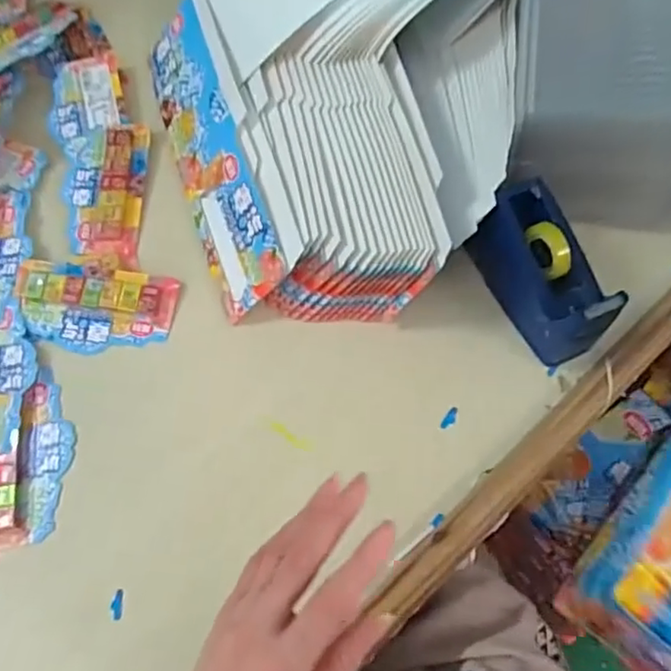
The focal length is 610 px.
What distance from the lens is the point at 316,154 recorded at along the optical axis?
0.514 m

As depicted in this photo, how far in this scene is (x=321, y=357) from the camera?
51.1 centimetres

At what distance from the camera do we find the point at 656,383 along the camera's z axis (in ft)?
2.311

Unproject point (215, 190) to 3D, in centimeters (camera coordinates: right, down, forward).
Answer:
(-11.0, -13.3, 55.6)

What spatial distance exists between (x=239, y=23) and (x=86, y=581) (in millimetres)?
502

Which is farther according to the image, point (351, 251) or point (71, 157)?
point (71, 157)

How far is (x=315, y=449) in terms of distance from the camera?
48.2cm

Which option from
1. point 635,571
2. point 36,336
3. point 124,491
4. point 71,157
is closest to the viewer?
point 635,571

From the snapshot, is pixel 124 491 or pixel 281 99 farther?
pixel 281 99

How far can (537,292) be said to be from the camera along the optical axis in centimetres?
46.9

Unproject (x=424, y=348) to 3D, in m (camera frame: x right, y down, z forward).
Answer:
(0.076, 0.011, 0.521)

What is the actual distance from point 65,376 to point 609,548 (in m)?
0.469

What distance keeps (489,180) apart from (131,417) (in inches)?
13.77

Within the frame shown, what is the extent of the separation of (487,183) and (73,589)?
445mm

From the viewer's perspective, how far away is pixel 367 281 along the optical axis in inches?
19.14

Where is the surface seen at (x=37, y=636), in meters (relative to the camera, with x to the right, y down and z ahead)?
(-0.218, 0.221, 0.445)

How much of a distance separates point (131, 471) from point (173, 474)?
0.033 meters

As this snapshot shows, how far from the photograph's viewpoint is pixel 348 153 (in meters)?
0.504

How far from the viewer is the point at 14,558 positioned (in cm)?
46.5

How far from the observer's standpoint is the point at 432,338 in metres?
0.526

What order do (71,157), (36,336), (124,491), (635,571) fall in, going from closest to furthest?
(635,571) → (124,491) → (36,336) → (71,157)

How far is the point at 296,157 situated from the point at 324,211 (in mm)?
63

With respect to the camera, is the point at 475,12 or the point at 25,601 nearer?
the point at 25,601
